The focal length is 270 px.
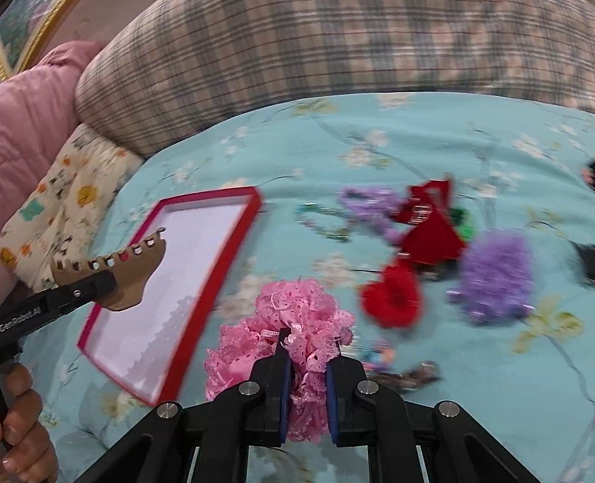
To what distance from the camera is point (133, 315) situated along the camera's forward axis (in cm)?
30.3

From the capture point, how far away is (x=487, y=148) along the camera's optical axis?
26.5 centimetres

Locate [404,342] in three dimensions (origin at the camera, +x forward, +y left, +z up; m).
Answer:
(0.192, -0.086, -0.079)

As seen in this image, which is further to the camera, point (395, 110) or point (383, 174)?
point (395, 110)

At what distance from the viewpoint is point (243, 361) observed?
0.356 feet

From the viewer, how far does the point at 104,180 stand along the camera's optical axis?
52.4 cm

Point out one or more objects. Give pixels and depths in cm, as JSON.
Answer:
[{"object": "pink scrunchie", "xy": [305, 304], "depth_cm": 11.4}]

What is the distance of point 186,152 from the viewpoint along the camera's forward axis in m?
0.502

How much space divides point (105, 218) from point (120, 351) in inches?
15.31

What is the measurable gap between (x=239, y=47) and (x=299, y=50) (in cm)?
11.0

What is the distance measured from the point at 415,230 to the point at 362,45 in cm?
34.4

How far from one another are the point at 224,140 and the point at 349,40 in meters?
0.288

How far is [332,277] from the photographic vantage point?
0.840 feet

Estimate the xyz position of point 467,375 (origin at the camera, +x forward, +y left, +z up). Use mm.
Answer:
(146, -122, -94)

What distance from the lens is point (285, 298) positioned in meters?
0.122

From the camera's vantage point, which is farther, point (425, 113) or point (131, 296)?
point (425, 113)

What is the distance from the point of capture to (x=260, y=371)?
8.5cm

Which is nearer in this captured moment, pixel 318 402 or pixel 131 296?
pixel 318 402
